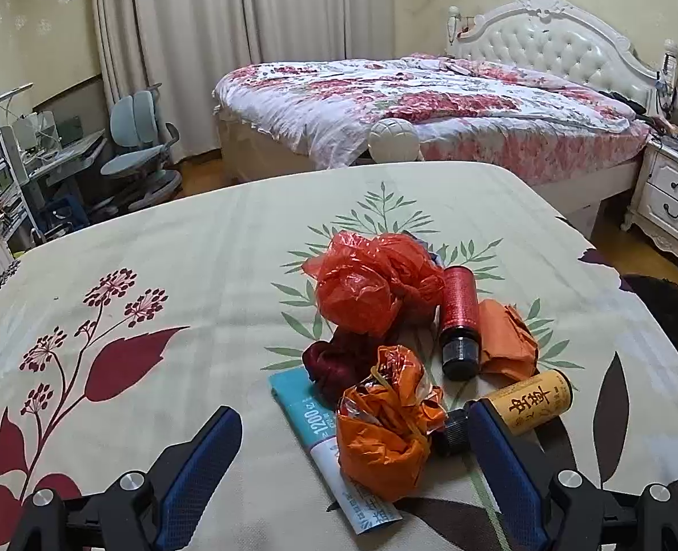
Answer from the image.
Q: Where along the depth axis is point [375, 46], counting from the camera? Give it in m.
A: 2.774 meters
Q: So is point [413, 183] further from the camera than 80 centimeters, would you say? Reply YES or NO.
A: NO
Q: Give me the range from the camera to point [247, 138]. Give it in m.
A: 1.447 meters
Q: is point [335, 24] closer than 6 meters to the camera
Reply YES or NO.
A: YES
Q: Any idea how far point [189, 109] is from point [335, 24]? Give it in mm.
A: 1425 millimeters
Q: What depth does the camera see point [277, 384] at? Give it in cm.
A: 17.3 centimeters
